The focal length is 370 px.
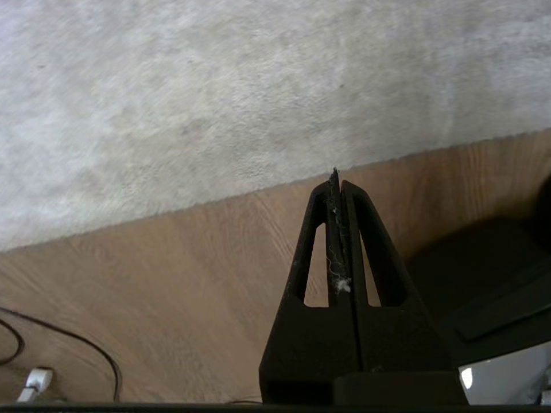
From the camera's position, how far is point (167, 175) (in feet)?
1.603

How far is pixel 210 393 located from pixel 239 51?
79.8cm

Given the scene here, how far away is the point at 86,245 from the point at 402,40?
1.750 ft

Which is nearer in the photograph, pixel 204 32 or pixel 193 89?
pixel 204 32

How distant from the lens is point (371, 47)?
374 mm

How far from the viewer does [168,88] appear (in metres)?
0.413

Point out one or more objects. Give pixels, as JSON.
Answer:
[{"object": "black cable", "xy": [70, 334]}]

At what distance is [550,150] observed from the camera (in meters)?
0.444

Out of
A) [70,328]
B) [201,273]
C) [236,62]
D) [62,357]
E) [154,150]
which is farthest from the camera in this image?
[62,357]

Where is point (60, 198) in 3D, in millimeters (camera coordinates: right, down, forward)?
(-293, -11, 528)

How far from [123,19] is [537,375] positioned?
0.501 metres

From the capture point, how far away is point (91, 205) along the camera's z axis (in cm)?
53.2

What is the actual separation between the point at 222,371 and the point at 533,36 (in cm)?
81.0

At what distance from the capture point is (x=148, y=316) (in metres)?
0.709

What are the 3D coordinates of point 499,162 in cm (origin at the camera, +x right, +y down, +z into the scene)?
(29.1, -5.7, 45.9)

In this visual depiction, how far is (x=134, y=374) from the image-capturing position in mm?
845

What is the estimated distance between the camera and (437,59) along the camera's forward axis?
375 mm

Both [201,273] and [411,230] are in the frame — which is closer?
[411,230]
